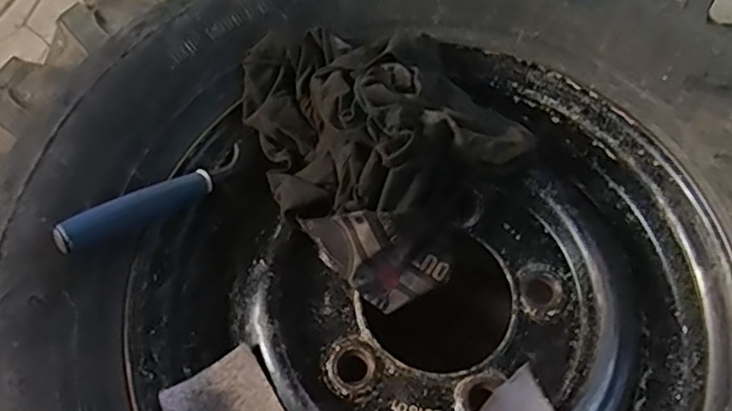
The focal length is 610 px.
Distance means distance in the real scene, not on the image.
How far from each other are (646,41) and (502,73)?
12.1 cm

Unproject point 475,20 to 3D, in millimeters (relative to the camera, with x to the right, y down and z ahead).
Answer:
(96, -163, 538)

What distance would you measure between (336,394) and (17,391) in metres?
0.204

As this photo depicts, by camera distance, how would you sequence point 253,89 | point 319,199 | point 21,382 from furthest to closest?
point 253,89
point 319,199
point 21,382

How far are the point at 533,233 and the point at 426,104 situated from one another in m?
0.140

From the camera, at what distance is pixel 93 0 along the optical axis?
52.3 centimetres

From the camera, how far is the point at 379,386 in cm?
44.1

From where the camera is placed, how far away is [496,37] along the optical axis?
0.539m

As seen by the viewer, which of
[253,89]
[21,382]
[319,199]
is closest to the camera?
[21,382]

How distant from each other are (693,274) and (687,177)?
7.9 cm

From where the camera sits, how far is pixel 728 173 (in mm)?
481

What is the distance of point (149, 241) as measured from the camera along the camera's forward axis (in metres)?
0.446

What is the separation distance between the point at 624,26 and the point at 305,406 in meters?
0.405

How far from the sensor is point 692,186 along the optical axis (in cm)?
49.1

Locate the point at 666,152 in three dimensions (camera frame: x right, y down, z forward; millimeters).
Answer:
(246, -43, 503)

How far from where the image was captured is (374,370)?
0.444 meters

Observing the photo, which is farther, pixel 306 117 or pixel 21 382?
pixel 306 117

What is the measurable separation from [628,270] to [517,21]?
0.236 metres

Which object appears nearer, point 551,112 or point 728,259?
point 728,259

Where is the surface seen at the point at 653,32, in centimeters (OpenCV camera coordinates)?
(24.2, -14.6, 51.7)

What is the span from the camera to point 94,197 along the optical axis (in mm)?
441

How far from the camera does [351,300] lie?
468 mm

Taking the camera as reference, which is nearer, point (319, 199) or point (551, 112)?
point (319, 199)
